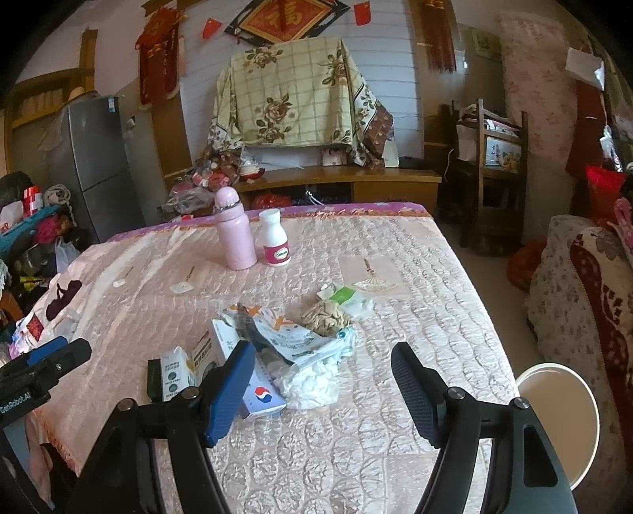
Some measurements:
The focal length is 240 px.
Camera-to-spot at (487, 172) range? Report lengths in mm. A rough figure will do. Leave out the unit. 989
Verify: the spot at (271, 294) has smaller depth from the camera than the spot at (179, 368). no
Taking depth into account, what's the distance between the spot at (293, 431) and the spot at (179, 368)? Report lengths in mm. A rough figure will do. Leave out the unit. 140
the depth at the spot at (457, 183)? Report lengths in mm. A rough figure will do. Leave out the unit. 1284
